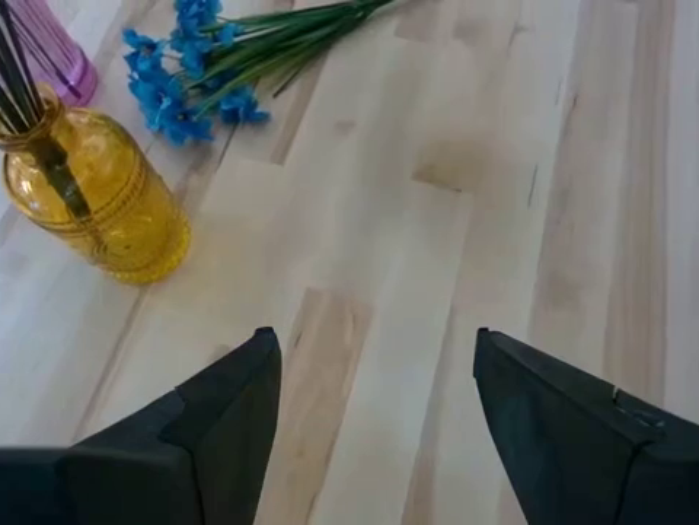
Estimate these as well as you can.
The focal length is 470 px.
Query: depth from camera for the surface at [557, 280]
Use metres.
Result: 0.290 metres
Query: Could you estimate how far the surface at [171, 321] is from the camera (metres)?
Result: 0.286 metres
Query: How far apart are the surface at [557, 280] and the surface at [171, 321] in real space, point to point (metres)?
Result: 0.238 metres
